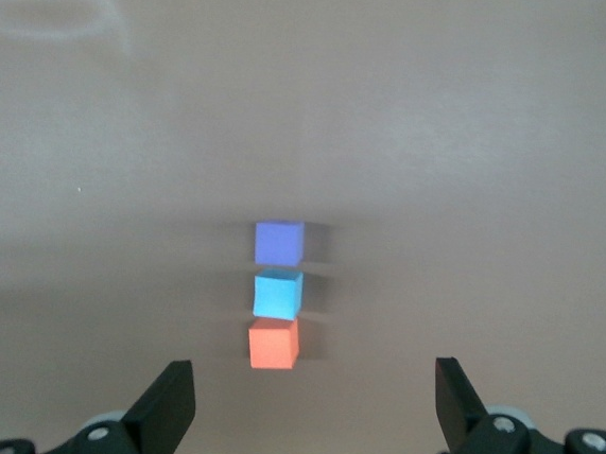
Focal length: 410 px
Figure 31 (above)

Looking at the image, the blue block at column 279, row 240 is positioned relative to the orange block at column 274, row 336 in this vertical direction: up.
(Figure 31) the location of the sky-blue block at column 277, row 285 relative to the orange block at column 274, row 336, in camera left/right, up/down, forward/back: 0.6 cm right, 7.8 cm up and 0.8 cm back
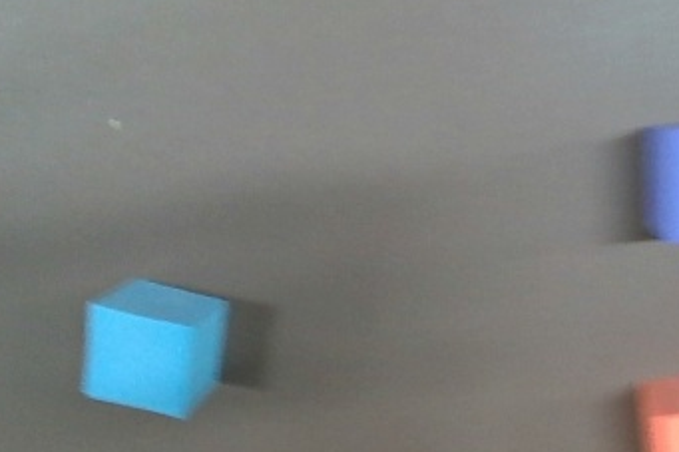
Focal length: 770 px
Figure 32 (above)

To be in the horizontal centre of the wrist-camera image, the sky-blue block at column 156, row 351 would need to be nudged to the right.
